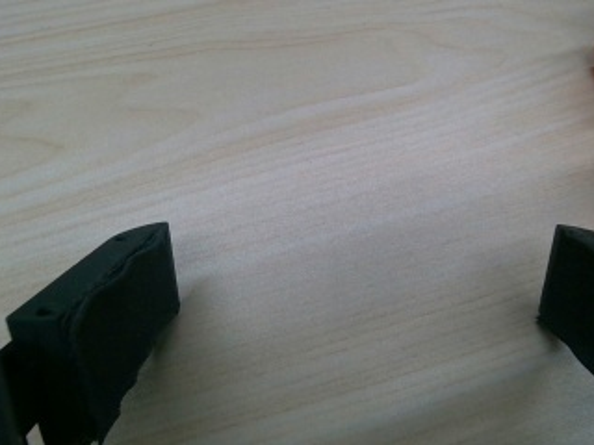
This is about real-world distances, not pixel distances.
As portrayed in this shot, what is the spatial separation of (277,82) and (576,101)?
9.6 cm

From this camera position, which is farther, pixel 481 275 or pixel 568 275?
pixel 481 275

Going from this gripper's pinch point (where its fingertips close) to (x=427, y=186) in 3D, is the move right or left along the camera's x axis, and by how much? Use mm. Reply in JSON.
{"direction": "right", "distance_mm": 20}

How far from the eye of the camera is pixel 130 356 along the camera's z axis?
0.239 feet

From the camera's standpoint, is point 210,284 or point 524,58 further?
point 524,58

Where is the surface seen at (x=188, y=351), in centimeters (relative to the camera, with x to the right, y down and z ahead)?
(-2.5, 3.0, 9.6)

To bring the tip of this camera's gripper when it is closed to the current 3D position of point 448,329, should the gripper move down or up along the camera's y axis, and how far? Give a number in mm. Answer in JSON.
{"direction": "down", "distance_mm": 18}

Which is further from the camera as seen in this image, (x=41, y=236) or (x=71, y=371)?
(x=41, y=236)

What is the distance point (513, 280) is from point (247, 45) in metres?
0.11

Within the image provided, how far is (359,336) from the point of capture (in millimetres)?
94

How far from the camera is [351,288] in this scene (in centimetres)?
10.0

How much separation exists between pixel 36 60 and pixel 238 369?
12.9 cm

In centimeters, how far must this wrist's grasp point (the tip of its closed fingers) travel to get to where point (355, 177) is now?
2.1

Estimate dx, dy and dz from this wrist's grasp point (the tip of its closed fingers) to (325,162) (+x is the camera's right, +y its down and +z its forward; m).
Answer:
(-0.008, -0.025, 0.005)

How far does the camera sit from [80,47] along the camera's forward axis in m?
0.15

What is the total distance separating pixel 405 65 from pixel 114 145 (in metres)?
0.10

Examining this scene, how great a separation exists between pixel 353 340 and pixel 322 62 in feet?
0.30

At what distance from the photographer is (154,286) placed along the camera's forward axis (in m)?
0.08

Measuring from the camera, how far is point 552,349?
0.294 ft

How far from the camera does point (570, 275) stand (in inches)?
2.92

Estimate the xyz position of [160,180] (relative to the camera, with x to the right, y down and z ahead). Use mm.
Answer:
(-39, -12, 118)

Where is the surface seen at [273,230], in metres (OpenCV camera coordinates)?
(-0.006, 0.002, 0.108)

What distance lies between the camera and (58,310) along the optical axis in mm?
59

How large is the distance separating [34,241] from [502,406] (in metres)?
0.12

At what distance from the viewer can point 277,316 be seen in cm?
9.8

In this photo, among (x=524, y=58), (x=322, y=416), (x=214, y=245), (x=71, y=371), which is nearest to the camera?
(x=71, y=371)

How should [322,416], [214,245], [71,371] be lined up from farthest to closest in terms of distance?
1. [214,245]
2. [322,416]
3. [71,371]
